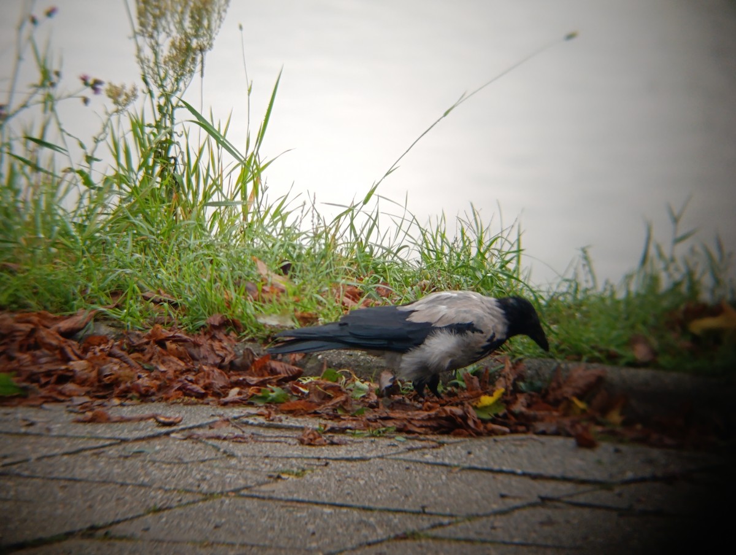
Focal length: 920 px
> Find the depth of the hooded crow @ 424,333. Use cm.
144.6 centimeters.
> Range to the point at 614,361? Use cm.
78.9 centimeters.
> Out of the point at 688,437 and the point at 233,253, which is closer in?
The point at 688,437.
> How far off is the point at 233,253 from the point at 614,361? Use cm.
116.8 centimeters.
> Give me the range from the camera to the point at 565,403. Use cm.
80.9 centimeters.
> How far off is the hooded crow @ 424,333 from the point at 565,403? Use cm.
64.3 centimeters.
